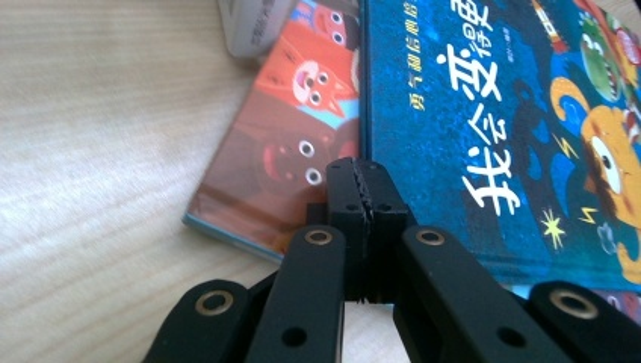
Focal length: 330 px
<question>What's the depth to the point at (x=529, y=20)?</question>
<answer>Around 20.0 centimetres.</answer>
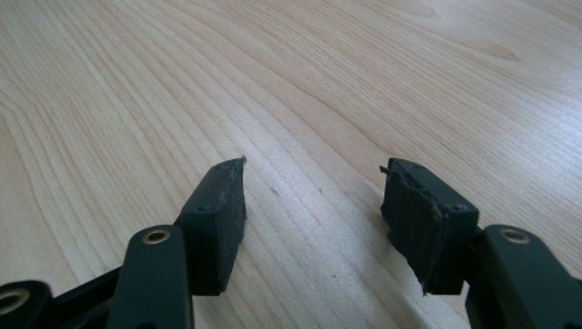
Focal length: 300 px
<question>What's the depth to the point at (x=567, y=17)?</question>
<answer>Around 17.0 centimetres.</answer>
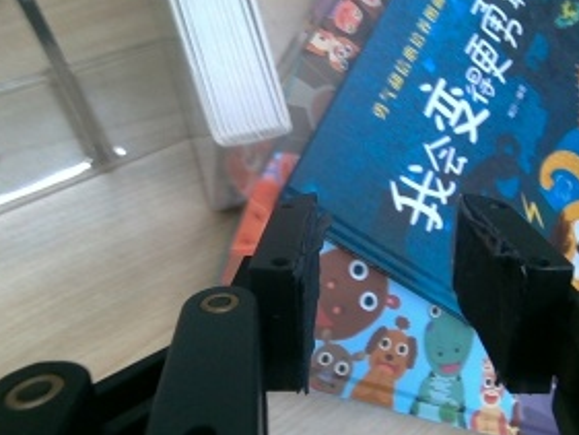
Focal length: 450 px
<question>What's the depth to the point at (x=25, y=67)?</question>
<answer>Around 20.5 centimetres.</answer>
